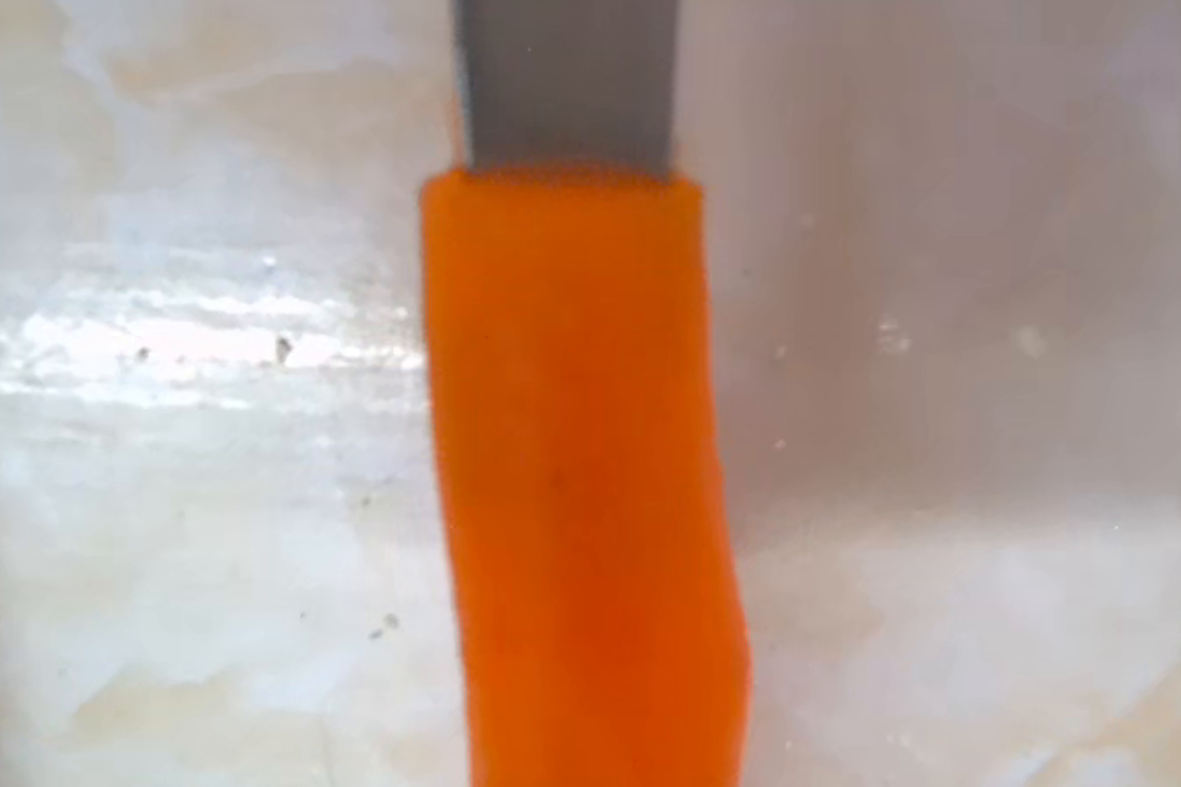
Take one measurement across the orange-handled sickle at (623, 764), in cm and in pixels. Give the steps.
True size ~ 1.9 cm
Edges: (472, 773), (741, 758)
Size in the image = sqrt((741 - 472)**2 + (773 - 758)**2) = 269 px
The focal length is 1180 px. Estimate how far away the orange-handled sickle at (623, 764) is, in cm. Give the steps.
Depth = focal length * true size / size in the image = 1180 * 1.9 / 269 = 8.3 cm
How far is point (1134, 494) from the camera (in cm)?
11.8
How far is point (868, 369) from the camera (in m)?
0.113
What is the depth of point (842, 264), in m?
0.109
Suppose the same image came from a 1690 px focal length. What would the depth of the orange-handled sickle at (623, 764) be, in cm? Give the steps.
Depth = focal length * true size / size in the image = 1690 * 1.9 / 269 = 11.9 cm
